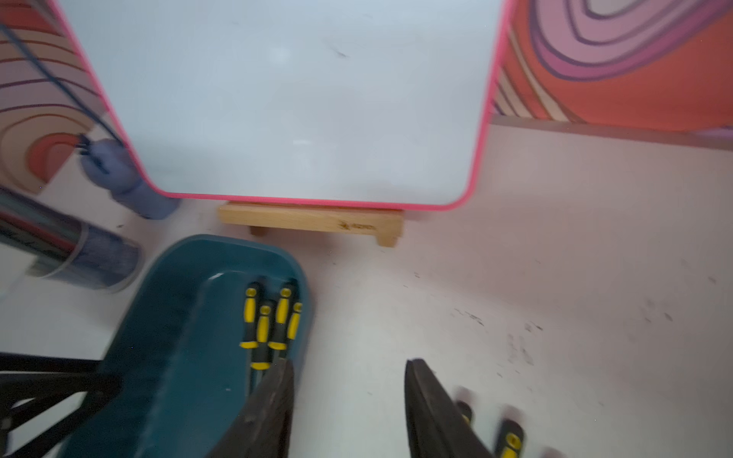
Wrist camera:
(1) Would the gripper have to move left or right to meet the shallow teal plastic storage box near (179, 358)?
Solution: left
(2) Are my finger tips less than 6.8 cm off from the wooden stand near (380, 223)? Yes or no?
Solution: No.
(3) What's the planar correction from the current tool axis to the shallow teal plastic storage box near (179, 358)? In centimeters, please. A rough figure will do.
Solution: left: 18; down: 14
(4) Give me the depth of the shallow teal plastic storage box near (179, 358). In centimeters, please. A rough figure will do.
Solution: 26
